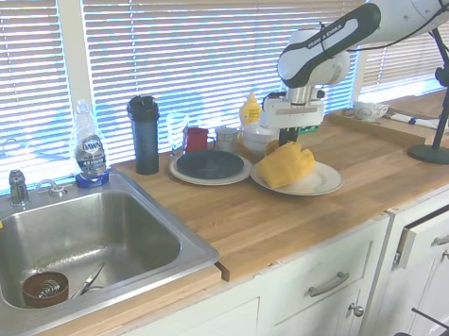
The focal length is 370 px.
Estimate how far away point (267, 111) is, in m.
0.989
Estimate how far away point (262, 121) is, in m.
1.005
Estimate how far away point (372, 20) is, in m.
0.693
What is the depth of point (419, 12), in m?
0.655
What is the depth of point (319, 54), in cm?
78.8
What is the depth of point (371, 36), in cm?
71.3
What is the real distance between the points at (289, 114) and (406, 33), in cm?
35.4
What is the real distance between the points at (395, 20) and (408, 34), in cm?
4.3
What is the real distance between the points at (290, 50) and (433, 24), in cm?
26.6
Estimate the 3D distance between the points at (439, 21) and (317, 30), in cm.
29.9
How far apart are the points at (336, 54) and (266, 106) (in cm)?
24.5
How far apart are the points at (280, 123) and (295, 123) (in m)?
0.051
